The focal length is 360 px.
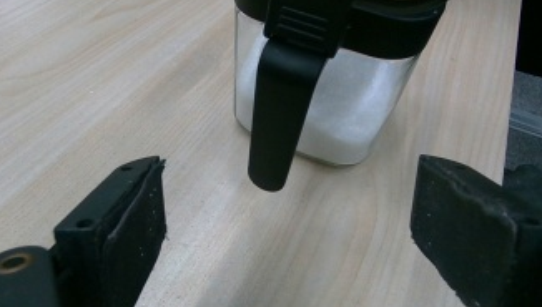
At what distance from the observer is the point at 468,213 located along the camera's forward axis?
0.08 metres

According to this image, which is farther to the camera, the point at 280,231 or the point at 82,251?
the point at 280,231

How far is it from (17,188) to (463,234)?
17.2 cm

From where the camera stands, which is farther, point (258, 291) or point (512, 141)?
point (512, 141)

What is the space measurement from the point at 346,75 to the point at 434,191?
0.06 meters

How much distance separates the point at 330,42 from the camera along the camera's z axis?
0.355 feet

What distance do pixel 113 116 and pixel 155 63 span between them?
47 millimetres

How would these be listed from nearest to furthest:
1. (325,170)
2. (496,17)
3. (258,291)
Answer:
(258,291) < (325,170) < (496,17)

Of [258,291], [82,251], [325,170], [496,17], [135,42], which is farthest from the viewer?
[496,17]

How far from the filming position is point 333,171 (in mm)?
177

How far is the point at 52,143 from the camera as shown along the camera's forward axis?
173 millimetres

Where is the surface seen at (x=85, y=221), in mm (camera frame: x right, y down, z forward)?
(-35, 13, 67)

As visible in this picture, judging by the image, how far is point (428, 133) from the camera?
19.8cm

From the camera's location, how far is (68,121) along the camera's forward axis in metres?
0.18

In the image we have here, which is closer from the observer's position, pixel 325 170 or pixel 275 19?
pixel 275 19

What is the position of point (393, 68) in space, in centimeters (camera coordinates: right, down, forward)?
(4.4, -3.1, 13.2)

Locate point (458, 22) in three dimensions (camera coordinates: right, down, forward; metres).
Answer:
(0.140, -0.099, 0.272)

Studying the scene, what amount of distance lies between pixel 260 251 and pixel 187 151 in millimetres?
62

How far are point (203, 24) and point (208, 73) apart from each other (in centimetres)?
5.2

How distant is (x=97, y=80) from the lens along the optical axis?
0.664 ft

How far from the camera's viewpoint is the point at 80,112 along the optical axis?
18.7 centimetres

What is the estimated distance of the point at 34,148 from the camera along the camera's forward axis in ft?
0.56

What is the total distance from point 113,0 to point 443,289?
0.879 ft
